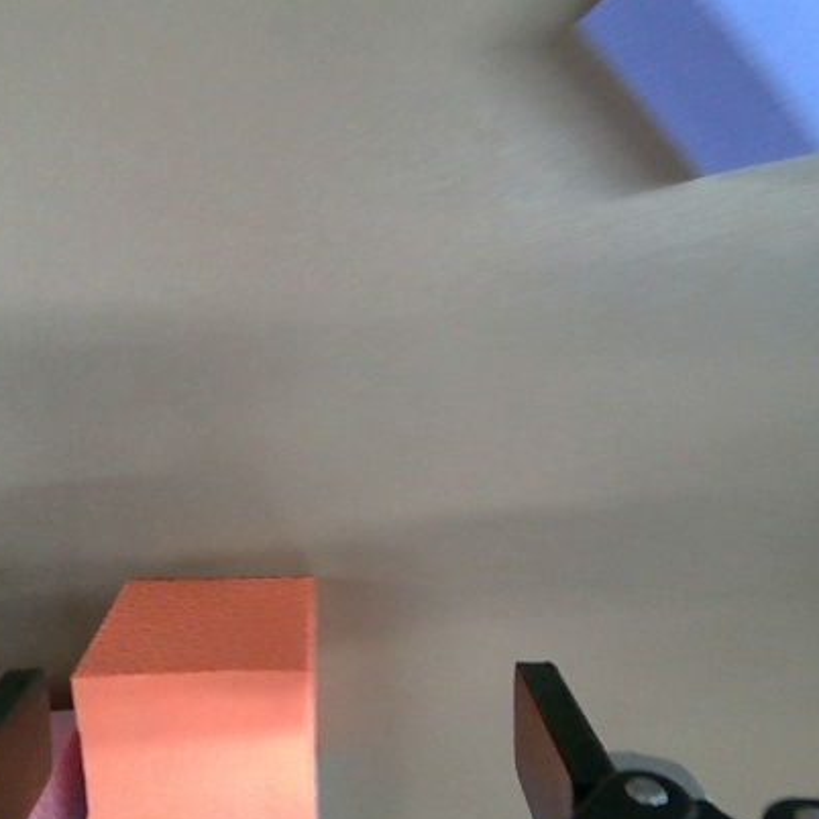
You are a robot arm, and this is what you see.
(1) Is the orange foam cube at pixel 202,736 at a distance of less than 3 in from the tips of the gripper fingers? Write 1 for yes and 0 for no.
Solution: 1
